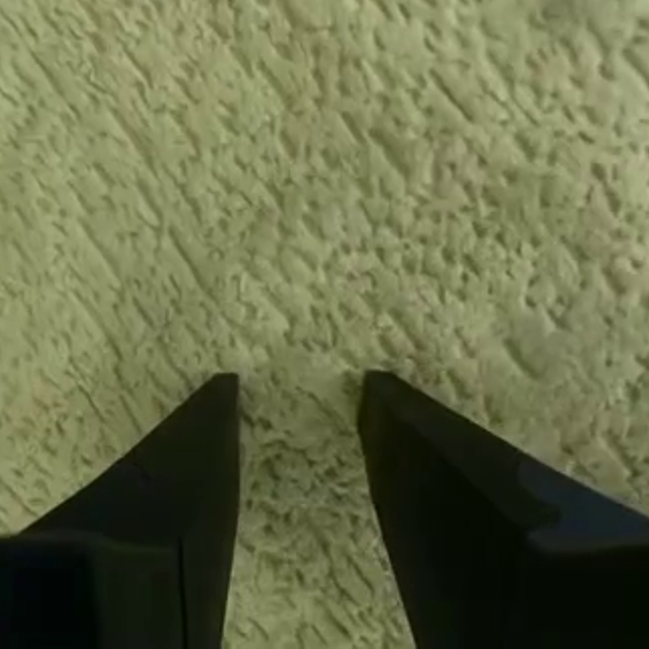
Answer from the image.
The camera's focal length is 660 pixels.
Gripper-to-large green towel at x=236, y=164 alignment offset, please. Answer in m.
Left 0.011 m and up 0.037 m
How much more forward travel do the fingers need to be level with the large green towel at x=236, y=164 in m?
0.010 m
